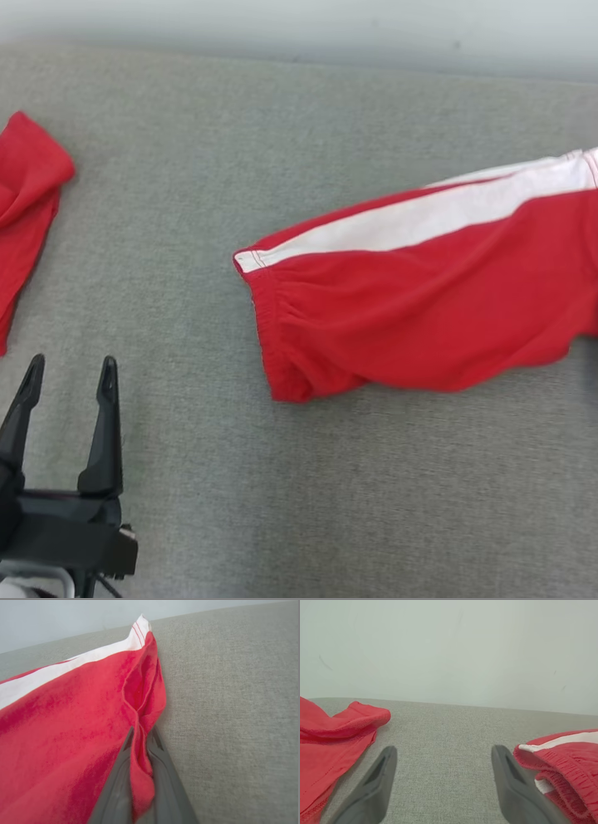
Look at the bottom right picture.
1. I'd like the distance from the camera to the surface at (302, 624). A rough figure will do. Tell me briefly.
Close to 548 mm.
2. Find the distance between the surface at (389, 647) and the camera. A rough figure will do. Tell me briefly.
Somewhere near 565 mm.
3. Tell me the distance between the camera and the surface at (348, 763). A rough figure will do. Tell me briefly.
Roughly 233 mm.
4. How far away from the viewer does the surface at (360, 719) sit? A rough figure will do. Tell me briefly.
Roughly 288 mm.
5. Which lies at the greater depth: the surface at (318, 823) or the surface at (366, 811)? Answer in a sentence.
My answer is the surface at (318, 823).
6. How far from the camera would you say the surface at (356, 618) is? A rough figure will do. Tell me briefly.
About 542 mm.
